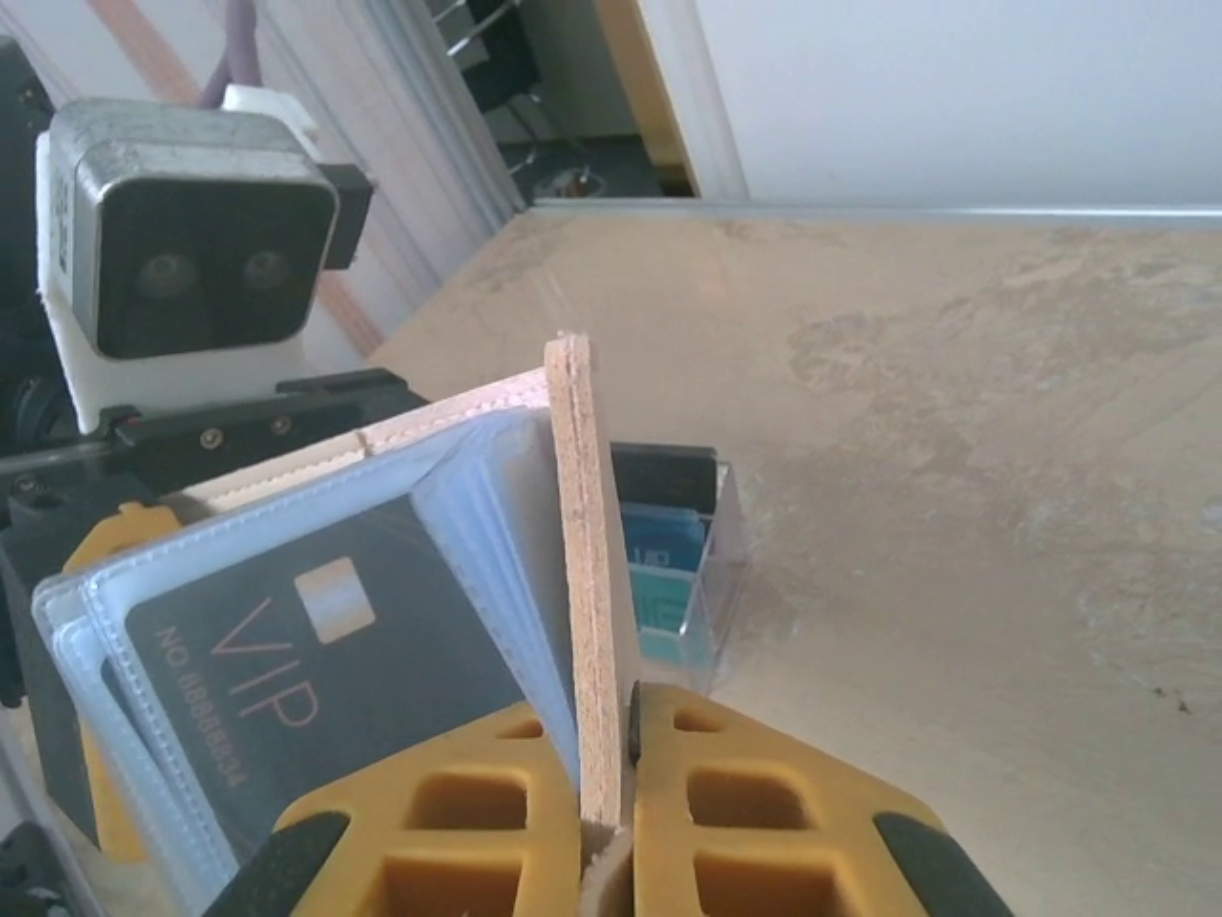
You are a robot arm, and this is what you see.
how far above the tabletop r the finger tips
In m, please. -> 0.279m
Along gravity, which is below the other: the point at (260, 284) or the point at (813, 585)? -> the point at (813, 585)
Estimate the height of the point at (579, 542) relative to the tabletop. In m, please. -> 0.309m
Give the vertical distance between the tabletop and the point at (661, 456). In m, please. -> 0.073m
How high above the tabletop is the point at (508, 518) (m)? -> 0.309m
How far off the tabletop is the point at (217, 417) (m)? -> 0.291m
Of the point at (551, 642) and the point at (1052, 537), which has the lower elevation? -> the point at (1052, 537)
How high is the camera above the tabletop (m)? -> 0.362m
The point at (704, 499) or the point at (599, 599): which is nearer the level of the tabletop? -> the point at (704, 499)
